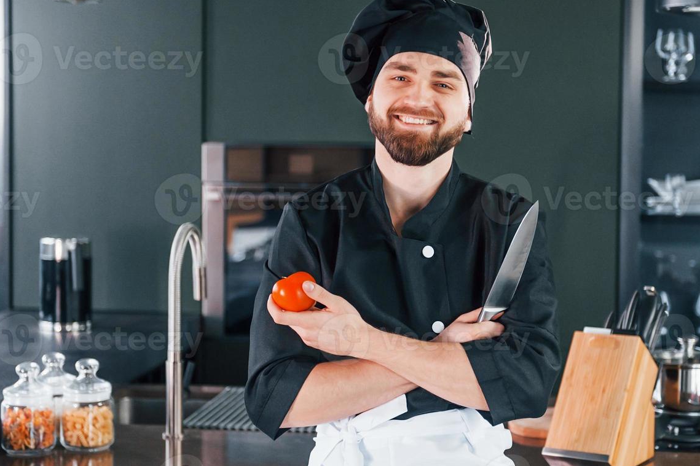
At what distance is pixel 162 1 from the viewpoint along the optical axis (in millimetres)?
2869

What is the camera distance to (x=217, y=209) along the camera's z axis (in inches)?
114

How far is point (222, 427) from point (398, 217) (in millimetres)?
728

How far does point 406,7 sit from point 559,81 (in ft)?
5.51

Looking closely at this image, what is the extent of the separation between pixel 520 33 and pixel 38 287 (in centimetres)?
169

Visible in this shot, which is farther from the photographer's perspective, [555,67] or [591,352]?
[555,67]

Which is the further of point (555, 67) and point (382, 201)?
point (555, 67)

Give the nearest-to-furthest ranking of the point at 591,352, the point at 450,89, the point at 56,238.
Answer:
the point at 450,89 → the point at 591,352 → the point at 56,238

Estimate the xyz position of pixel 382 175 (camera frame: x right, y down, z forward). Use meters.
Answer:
(0.04, -0.08, 1.24)

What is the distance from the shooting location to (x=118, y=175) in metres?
2.94

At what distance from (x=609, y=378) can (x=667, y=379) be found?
22 centimetres

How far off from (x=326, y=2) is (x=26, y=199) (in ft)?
3.67

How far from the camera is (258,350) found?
118 centimetres

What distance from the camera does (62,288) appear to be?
2.60 metres

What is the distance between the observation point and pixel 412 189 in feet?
4.04

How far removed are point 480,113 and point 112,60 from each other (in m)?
1.14

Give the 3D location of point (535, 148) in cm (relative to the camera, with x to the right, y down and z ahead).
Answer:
(56, -26, 281)

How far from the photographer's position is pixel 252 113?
2869 mm

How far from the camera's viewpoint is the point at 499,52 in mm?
2797

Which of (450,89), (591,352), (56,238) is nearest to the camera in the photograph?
(450,89)

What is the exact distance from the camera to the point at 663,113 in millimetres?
2829

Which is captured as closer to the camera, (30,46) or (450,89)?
(450,89)

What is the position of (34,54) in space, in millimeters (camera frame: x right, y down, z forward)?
(-974, -553, 2940)
